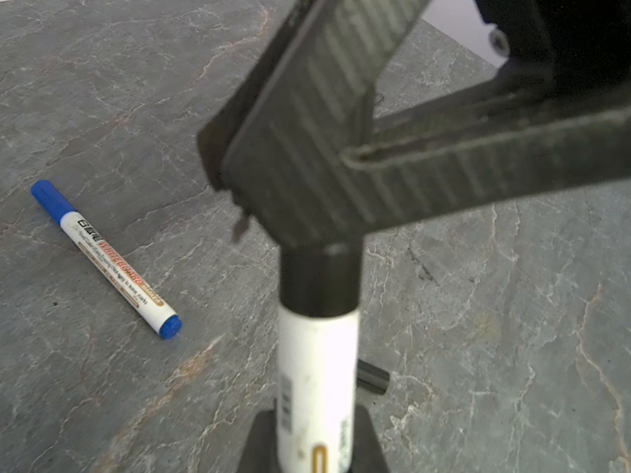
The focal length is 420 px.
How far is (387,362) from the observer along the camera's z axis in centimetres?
27.7

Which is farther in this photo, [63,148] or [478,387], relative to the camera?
[63,148]

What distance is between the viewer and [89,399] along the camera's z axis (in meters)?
0.224

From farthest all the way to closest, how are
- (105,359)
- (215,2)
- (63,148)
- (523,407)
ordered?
(215,2) → (63,148) → (523,407) → (105,359)

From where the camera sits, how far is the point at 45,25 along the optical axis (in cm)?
38.7

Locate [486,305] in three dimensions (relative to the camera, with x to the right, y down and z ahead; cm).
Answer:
(12.7, 4.6, 32.3)

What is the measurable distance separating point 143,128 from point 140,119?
0.037 ft

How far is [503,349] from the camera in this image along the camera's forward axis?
0.304 m

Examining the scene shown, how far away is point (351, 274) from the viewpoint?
2.52 inches

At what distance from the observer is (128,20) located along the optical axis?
422mm

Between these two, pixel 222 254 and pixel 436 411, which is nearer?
pixel 436 411

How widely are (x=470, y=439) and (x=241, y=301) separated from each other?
0.516 ft

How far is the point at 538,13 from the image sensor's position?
2.87 inches

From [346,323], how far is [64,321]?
233mm

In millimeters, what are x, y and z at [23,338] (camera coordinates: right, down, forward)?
(-161, 52, 232)

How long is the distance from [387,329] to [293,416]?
22.7cm

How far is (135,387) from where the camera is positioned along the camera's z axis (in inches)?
9.16

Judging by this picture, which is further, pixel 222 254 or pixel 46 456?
pixel 222 254

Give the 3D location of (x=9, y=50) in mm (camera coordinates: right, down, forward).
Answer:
(-277, -157, 356)

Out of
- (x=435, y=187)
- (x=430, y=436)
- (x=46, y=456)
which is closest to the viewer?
(x=435, y=187)

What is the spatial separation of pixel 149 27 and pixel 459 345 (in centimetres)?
41.1

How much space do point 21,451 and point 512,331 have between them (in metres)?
0.304

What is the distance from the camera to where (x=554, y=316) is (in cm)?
33.2
